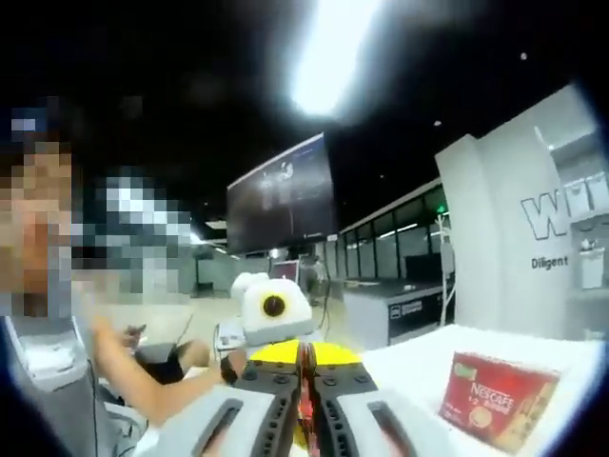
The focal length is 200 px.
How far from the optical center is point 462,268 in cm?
190.0

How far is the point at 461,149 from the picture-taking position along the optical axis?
68.10 inches

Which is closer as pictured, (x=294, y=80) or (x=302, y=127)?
(x=294, y=80)

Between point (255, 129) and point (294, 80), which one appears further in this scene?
point (255, 129)

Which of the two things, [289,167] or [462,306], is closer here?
[289,167]

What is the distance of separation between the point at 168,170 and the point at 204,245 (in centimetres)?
238.4

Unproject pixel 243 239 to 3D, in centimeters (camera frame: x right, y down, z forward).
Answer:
(-26.7, -3.1, 83.5)

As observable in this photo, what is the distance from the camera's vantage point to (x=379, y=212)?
4607mm

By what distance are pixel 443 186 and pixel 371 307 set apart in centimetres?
187.4

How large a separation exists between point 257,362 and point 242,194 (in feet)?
2.838

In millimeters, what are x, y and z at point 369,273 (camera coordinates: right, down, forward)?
(1613, 680, 4881)

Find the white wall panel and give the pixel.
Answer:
(533, 248)

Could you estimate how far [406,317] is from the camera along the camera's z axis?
6.522 ft

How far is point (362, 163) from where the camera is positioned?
8.909 ft

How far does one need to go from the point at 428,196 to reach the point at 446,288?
1940 mm

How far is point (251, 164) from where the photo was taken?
8.538 feet

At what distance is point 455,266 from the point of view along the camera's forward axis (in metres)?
2.018

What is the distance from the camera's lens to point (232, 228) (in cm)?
89.4
